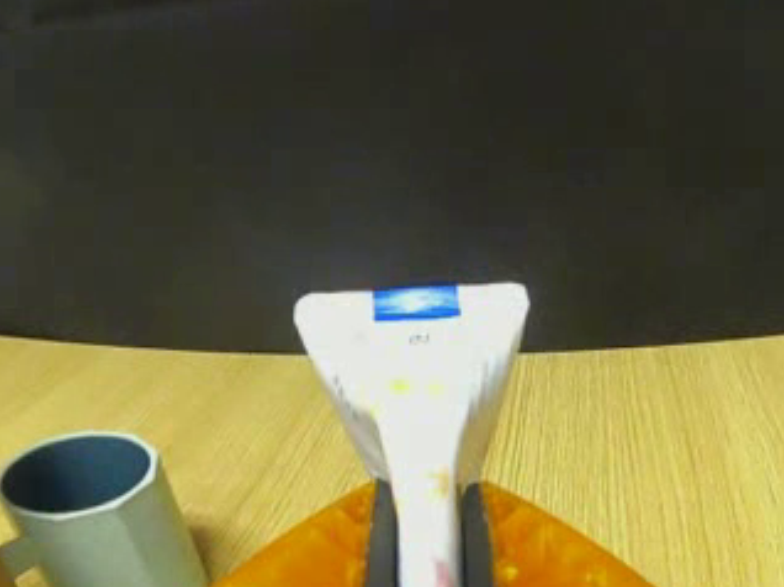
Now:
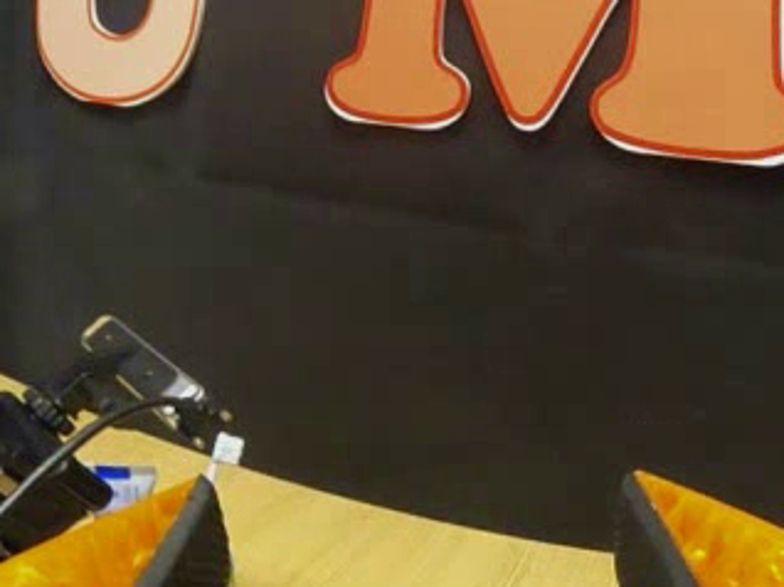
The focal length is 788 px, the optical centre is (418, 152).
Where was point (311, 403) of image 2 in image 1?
[229, 241]
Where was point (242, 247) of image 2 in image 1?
[105, 85]
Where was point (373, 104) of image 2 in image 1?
out of view
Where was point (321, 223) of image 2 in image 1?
[184, 29]
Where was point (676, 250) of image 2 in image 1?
out of view
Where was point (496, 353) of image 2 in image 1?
[424, 126]
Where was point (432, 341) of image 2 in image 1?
[347, 131]
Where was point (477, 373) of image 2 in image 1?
[408, 156]
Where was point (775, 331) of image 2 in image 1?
[737, 30]
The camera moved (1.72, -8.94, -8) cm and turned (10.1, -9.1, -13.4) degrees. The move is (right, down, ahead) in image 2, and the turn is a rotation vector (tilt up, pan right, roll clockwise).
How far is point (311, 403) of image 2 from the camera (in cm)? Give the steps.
Match in image 1: (229, 241)
Lens distortion: too large to triangulate
Estimated depth ≈ 62.3 cm
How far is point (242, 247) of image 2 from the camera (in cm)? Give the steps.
Match in image 1: (105, 85)
Lens distortion: too large to triangulate
Estimated depth ≈ 64.6 cm
